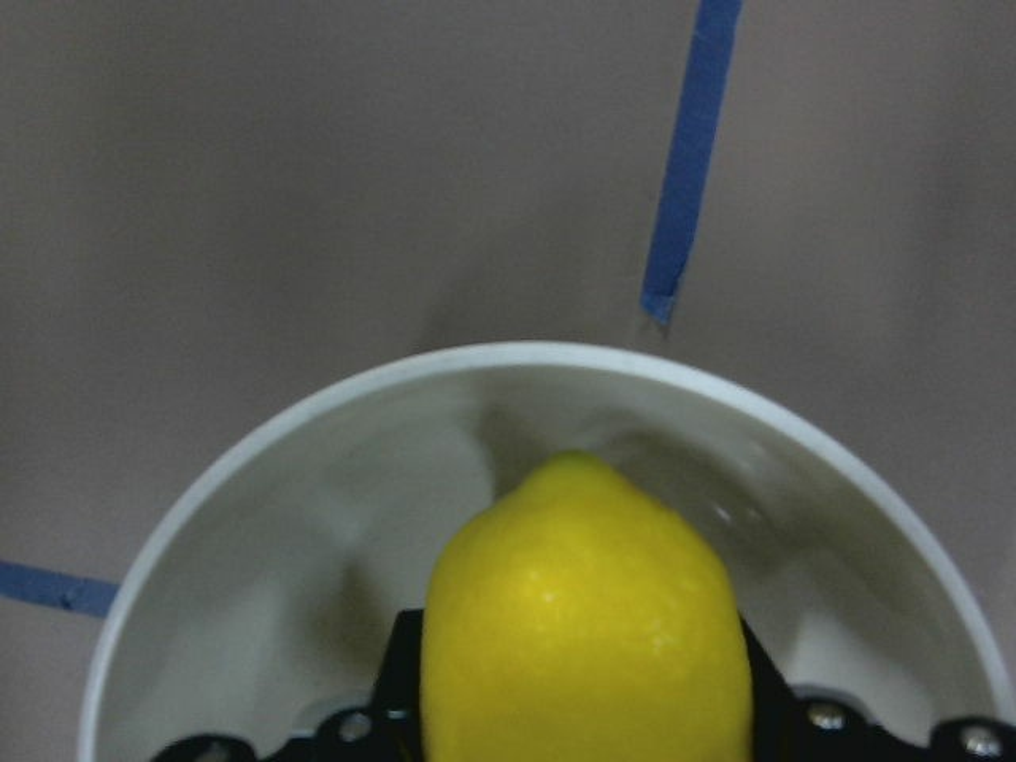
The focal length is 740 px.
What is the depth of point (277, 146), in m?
0.18
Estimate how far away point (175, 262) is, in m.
0.19
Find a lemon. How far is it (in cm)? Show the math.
Position in the image: (583, 638)
Opposite edges: (426, 607), (735, 607)
Apparent span = 735 - 426 = 309 px
True span ≈ 5.8 cm
Depth = focal length × true span / apparent span = 740 × 5.8 / 309 = 13.9 cm
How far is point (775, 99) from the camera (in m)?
0.17
